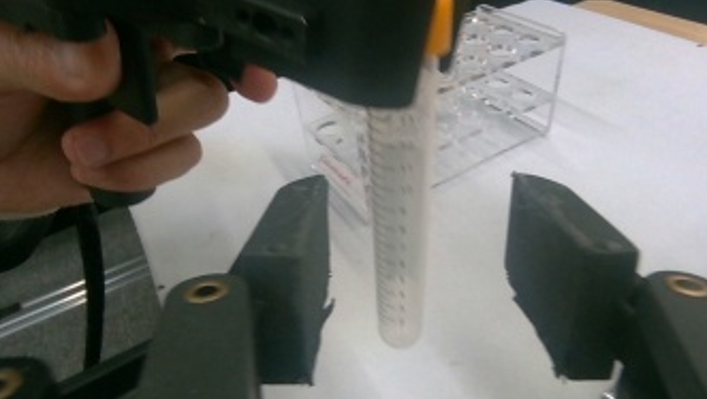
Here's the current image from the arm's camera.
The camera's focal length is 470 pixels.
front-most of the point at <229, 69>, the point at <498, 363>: The point at <229, 69>
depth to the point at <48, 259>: 1.354 meters
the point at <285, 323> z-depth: 0.078 meters
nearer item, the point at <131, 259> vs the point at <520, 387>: The point at <520, 387>
